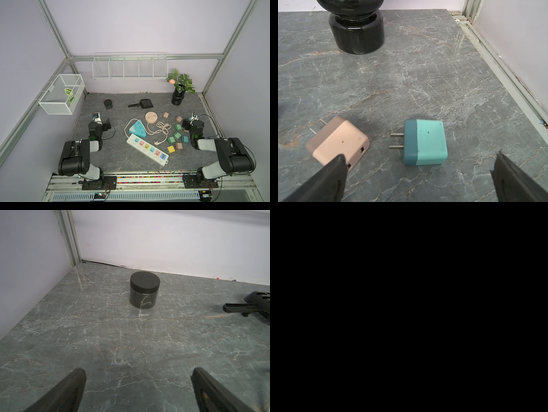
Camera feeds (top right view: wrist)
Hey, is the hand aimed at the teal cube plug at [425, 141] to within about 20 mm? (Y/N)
N

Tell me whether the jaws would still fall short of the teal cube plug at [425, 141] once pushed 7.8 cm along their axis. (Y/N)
N

